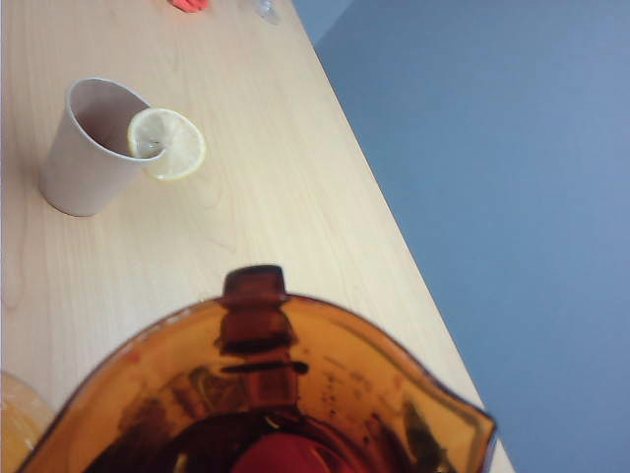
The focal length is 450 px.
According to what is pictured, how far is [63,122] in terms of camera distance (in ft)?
1.019

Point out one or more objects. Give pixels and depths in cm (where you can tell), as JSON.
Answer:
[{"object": "lemon slice", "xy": [166, 145], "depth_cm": 34.3}, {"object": "red-brown cup", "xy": [261, 393]}, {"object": "paper cup", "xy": [94, 147], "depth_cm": 29.9}]

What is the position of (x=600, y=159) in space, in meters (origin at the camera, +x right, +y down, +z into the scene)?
(0.783, -0.212, 1.256)

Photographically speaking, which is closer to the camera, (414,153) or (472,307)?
(472,307)

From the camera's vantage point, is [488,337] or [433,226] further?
[433,226]

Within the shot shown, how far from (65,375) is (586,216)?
132.9 cm

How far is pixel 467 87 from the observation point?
1.613 meters

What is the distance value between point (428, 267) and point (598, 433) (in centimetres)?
67.6

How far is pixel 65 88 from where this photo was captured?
0.429 metres

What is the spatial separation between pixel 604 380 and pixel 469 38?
3.948 feet

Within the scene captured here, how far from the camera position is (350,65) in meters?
2.147

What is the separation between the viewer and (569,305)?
1.247 meters

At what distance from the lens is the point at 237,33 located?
0.736 m

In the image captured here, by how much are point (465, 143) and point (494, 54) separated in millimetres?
313

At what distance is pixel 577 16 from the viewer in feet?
4.467

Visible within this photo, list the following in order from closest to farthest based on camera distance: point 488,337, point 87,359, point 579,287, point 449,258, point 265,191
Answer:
point 87,359
point 265,191
point 579,287
point 488,337
point 449,258

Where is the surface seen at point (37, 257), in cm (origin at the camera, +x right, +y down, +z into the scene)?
(-20.6, 1.6, 32.7)

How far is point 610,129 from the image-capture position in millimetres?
1250
